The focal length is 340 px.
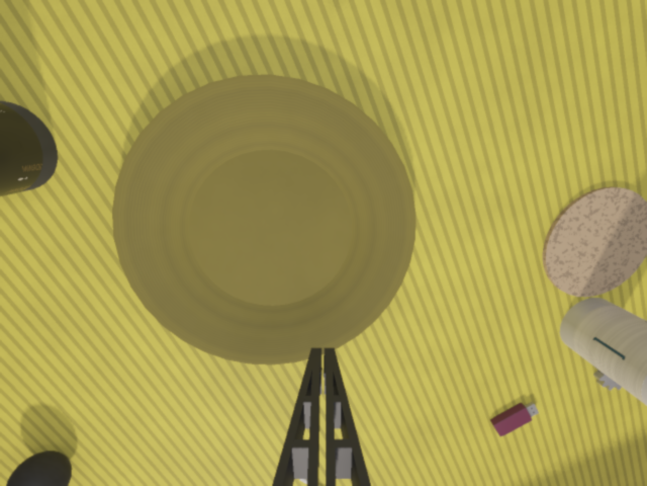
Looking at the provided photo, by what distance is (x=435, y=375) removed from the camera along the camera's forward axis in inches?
12.51

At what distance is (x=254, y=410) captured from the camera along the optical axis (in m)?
0.31

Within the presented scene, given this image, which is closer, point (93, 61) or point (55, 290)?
point (93, 61)

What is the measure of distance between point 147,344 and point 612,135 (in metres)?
0.41

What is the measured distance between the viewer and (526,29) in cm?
23.6

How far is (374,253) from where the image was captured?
10.34 inches

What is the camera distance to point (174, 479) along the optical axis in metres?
0.32

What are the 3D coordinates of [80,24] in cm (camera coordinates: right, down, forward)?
(-14.9, -13.4, 20.8)

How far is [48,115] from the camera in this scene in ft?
0.73

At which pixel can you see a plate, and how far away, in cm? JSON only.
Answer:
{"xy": [264, 219], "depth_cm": 25.2}

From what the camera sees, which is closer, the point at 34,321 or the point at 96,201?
the point at 96,201

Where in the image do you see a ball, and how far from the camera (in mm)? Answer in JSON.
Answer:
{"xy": [42, 471], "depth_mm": 271}

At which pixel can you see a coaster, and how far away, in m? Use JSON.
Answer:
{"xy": [596, 242], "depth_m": 0.288}

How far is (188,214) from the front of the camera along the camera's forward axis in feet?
0.81

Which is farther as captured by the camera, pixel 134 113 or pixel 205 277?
pixel 205 277

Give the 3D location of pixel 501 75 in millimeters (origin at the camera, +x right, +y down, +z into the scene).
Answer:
(128, -120, 243)

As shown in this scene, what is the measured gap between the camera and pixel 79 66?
21.5 centimetres

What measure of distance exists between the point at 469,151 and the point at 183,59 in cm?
21.0

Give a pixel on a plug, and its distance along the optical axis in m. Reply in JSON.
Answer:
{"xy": [514, 418], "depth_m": 0.334}

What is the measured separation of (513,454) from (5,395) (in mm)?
478

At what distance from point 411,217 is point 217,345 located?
0.18 meters
